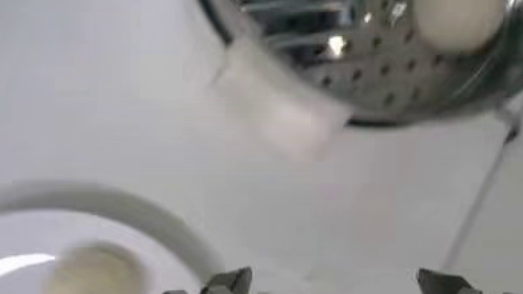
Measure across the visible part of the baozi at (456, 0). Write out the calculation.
Physical size ≈ 6.5 cm
Opposite edges: (412, 0), (502, 0)
Size in the image = 502 - 412 = 90 px
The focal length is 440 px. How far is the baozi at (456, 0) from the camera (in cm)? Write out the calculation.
Distance = focal length × physical size / size in the image = 440 × 6.5 / 90 = 31.8 cm
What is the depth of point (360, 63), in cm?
34.0
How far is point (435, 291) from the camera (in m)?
0.196
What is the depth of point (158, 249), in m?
0.411
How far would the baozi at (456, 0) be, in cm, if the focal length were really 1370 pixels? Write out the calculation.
Distance = focal length × physical size / size in the image = 1370 × 6.5 / 90 = 98.9 cm
